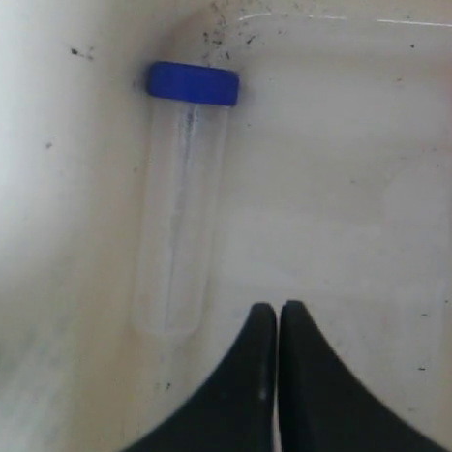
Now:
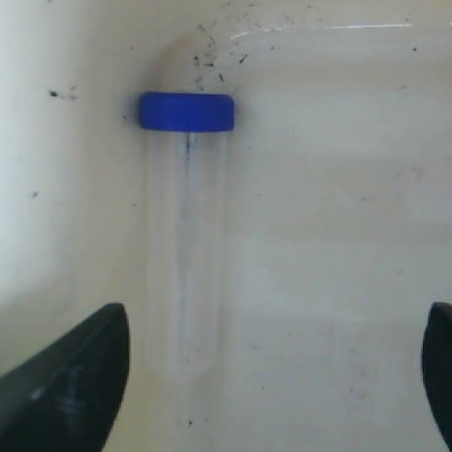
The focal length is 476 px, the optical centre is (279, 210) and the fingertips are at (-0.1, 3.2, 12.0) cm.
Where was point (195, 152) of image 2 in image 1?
[198, 124]
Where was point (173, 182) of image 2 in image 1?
[174, 150]
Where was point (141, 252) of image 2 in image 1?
[137, 215]
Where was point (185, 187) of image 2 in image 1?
[185, 156]
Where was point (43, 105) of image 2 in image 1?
[62, 61]
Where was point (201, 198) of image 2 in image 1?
[200, 168]
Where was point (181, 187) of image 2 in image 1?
[181, 156]
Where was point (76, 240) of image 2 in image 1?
[81, 196]
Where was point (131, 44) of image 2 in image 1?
[151, 11]
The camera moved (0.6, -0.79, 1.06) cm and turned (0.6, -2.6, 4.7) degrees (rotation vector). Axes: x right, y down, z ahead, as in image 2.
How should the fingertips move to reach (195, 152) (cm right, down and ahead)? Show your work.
In image 1: (198, 124)
Lens distortion: small
Without the rotation = (198, 124) rotated by (-0.6, 2.6, -4.7) degrees = (214, 136)
Parallax in x = 214 − 195 = 19 px
Pixels from centre = 214 − 279 = -65 px
Depth = (focal length × move right − pixels from centre × move ahead) ÷ parallax = (476 × 0.6 − (-65) × 1.06) ÷ 19 = (285.6 − (-68.9)) ÷ 19 = 354.5 ÷ 19 = 18.7 cm
Right of the camera = (x − centre x) × depth ÷ focal length = (195 − 279) × 18.7 ÷ 476 = -3.3 cm
Down from the camera = (y − centre y) × depth ÷ focal length = (152 − 210) × 18.7 ÷ 476 = -2.3 cm
Offset = (right, down, depth) − fingertips = (-3.3, -2.3, 18.7) − (-0.1, 3.2, 12.0) = (-3.2, -5.5, 6.7) cm
Would the fingertips close on that exact spot? no
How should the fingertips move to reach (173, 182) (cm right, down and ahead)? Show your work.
In image 1: (174, 150)
Lens distortion: small
Without the rotation = (174, 150) rotated by (-0.6, 2.6, -4.7) degrees = (192, 163)
Parallax in x = 192 − 173 = 19 px
Pixels from centre = 192 − 279 = -87 px
Depth = (focal length × move right − pixels from centre × move ahead) ÷ parallax = (476 × 0.6 − (-87) × 1.06) ÷ 19 = (285.6 − (-92.22)) ÷ 19 = 377.82 ÷ 19 = 19.9 cm
Right of the camera = (x − centre x) × depth ÷ focal length = (173 − 279) × 19.9 ÷ 476 = -4.4 cm
Down from the camera = (y − centre y) × depth ÷ focal length = (182 − 210) × 19.9 ÷ 476 = -1.2 cm
Offset = (right, down, depth) − fingertips = (-4.4, -1.2, 19.9) − (-0.1, 3.2, 12.0) = (-4.3, -4.4, 7.9) cm
Would the fingertips close on that exact spot? no
